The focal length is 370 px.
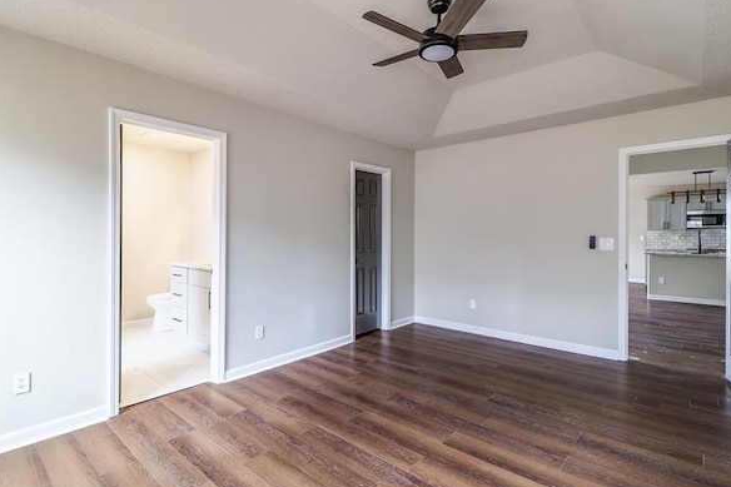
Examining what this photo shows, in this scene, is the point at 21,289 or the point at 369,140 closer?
the point at 21,289

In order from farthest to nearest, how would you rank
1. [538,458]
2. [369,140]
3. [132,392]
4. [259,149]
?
[369,140] > [259,149] > [132,392] > [538,458]

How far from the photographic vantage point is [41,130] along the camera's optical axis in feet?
7.63

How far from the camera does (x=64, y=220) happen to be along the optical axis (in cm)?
241

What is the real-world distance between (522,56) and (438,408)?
3.10 m

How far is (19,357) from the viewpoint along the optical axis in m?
2.25

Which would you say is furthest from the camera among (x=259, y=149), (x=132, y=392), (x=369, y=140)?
(x=369, y=140)

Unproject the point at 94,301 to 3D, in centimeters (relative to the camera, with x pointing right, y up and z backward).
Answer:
(-190, -40, -255)

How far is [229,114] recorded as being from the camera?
3.32 m

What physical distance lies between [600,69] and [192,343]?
501 centimetres

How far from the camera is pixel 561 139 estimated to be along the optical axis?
4313mm

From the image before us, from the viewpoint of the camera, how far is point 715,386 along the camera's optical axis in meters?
3.30

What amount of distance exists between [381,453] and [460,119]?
3.61 meters

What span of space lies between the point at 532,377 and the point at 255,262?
2.82m

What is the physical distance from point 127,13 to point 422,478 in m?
3.08

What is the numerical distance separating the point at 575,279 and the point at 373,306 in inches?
96.4

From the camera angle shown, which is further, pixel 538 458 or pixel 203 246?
pixel 203 246

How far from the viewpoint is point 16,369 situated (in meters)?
2.25

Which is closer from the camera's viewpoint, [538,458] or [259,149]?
[538,458]

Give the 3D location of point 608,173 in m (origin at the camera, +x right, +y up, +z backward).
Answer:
(2.58, 0.74, -4.03)

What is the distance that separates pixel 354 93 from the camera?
350 centimetres

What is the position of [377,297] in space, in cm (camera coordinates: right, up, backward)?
(16, -75, -515)

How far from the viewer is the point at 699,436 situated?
2.47 m
